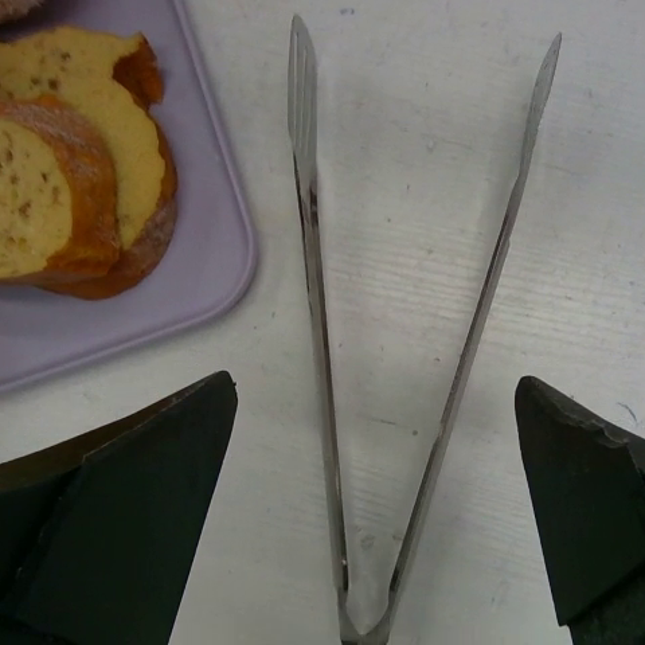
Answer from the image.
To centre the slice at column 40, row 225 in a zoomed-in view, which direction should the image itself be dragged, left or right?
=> right
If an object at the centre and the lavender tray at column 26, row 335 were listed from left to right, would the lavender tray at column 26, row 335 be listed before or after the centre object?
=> before
